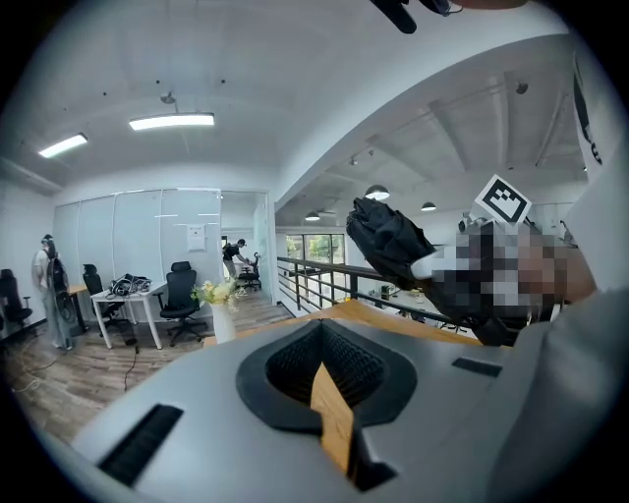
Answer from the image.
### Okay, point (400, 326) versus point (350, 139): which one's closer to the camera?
Point (400, 326).

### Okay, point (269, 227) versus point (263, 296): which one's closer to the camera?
Point (269, 227).

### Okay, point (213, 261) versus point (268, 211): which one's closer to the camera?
Point (213, 261).

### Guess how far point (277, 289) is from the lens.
2.93 metres.

